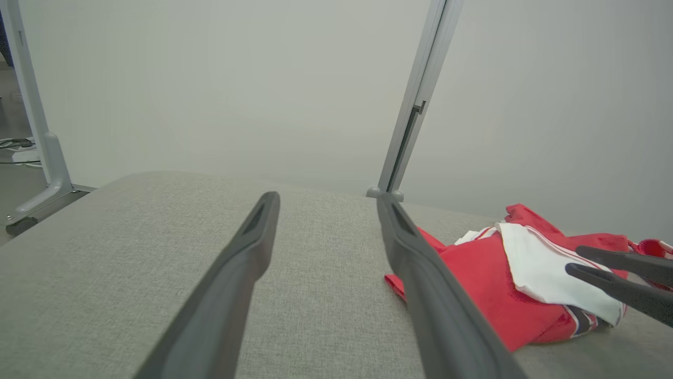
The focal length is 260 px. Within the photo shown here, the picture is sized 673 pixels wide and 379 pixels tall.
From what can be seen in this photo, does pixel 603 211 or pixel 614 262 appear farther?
pixel 603 211

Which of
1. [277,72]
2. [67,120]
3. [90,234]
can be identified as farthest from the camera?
[67,120]

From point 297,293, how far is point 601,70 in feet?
2.814

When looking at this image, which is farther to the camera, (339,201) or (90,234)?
(339,201)

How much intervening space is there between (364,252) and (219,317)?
25.5 cm

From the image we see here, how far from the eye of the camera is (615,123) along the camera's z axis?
0.644 meters

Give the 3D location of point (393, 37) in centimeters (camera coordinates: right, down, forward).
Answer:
(13.3, -33.5, 58.3)

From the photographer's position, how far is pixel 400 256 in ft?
0.263

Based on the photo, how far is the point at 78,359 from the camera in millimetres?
162

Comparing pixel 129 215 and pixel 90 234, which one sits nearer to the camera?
pixel 90 234

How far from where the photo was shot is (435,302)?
6.2cm

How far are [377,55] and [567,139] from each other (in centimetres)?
56.2

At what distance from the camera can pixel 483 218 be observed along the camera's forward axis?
0.452 metres

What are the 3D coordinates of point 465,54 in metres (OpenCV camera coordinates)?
(0.305, -0.303, 0.593)

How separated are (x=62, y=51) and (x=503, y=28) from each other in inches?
42.34

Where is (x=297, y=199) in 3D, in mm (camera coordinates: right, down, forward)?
(-58, 24, 396)

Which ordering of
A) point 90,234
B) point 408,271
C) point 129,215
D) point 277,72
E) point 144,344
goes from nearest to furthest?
point 408,271
point 144,344
point 90,234
point 129,215
point 277,72

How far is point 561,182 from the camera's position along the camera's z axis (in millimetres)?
730

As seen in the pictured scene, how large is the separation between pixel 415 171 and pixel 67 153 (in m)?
1.041

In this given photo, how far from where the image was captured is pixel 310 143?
706 millimetres

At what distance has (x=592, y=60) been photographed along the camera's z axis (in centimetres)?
58.2

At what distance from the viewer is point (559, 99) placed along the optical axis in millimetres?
627
